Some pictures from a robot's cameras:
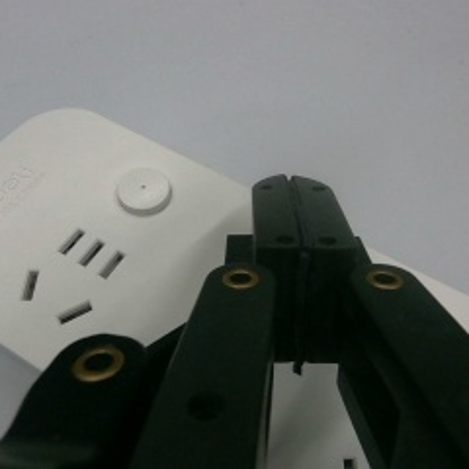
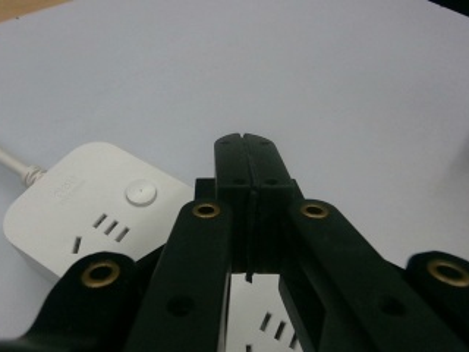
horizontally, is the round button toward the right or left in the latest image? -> Left.
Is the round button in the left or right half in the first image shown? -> Left.
